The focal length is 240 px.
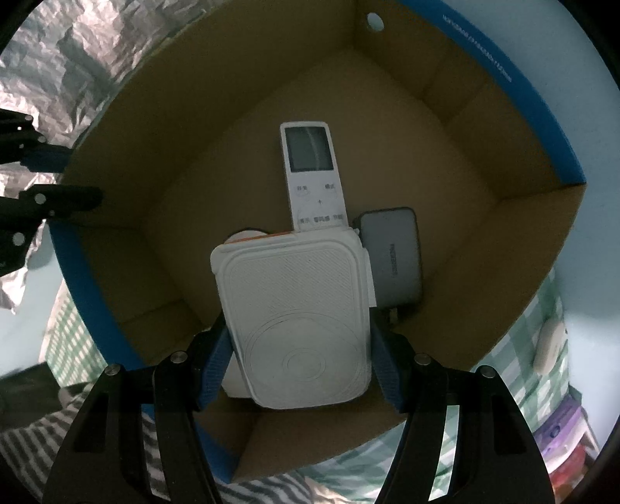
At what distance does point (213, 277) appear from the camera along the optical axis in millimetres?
196

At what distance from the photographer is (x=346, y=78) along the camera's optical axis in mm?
180

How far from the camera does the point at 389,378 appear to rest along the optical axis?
2.92 inches

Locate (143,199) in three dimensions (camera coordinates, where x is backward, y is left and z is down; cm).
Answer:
(-17.6, 13.9, -4.8)

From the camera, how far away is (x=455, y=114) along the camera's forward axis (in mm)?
147

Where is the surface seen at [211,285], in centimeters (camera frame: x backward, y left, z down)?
(-19.7, 7.7, 2.7)

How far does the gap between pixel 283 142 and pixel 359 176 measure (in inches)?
2.61

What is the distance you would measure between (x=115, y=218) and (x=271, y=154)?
0.147 metres

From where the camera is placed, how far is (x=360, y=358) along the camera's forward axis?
0.101 meters

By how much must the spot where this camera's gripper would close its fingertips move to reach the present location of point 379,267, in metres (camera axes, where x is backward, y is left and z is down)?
(-0.022, -0.050, -0.028)

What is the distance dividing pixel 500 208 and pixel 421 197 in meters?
0.090

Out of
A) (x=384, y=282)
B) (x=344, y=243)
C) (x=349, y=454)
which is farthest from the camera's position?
(x=349, y=454)

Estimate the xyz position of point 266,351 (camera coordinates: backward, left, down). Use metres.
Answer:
(-0.101, 0.015, 0.044)

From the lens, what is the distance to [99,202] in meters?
0.131

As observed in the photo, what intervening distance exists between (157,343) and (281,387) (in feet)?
0.338

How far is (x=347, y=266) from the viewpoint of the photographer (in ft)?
0.317

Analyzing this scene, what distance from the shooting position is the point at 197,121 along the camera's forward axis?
156 mm

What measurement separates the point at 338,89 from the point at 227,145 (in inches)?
4.47

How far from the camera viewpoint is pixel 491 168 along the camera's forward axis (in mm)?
152

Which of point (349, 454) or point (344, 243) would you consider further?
point (349, 454)

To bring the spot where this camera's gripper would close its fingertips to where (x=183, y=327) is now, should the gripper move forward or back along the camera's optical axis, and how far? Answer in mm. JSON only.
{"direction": "forward", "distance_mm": 48}

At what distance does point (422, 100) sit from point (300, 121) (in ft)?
0.389

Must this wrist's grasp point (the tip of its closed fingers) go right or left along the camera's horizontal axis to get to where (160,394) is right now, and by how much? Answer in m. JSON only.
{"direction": "left", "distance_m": 0.044}

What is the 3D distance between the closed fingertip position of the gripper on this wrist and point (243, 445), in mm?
117

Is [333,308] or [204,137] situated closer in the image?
[333,308]

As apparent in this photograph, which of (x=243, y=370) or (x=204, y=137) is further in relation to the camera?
(x=204, y=137)

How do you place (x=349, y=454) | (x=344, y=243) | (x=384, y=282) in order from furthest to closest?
(x=349, y=454) → (x=384, y=282) → (x=344, y=243)
